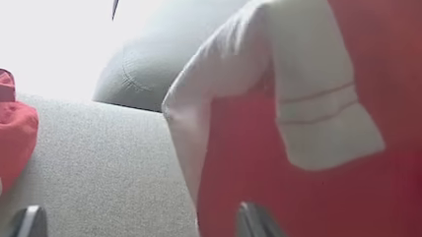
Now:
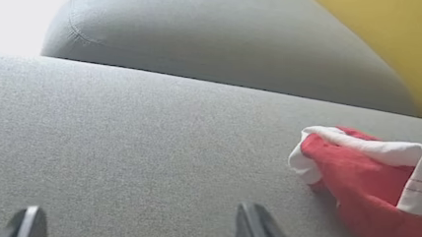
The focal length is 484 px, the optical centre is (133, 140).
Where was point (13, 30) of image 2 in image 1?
[62, 72]
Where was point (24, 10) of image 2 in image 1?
[73, 53]
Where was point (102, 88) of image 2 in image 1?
[159, 137]
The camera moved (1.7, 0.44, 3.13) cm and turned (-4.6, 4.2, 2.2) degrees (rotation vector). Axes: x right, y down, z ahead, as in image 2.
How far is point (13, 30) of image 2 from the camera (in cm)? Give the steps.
Match in image 1: (62, 72)
Lens distortion: small
With the camera's turn undone = (62, 72) rotated by (4.6, -4.2, -2.2) degrees = (21, 34)
Shift in x = 21 - 13 = 8 px, too small to triangulate
Depth by eye: about 141.3 cm
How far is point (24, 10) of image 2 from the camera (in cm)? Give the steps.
Match in image 1: (73, 53)
Lens distortion: small
With the camera's turn undone = (73, 53) rotated by (4.6, -4.2, -2.2) degrees = (31, 14)
Shift in x = 31 - 24 = 7 px, too small to triangulate
Depth by eye: about 156.6 cm
